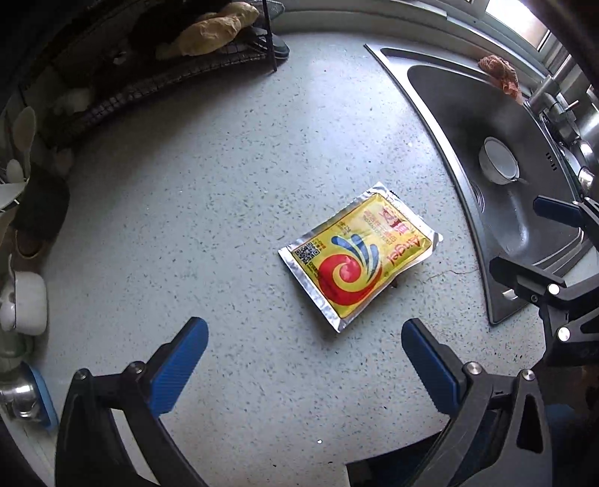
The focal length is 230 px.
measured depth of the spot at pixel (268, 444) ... 12.8 cm
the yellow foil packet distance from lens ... 14.9 cm
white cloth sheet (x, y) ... white cloth sheet not visible
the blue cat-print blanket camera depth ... no blue cat-print blanket visible
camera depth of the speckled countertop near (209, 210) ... 17.4 cm
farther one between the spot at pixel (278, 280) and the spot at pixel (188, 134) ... the spot at pixel (188, 134)
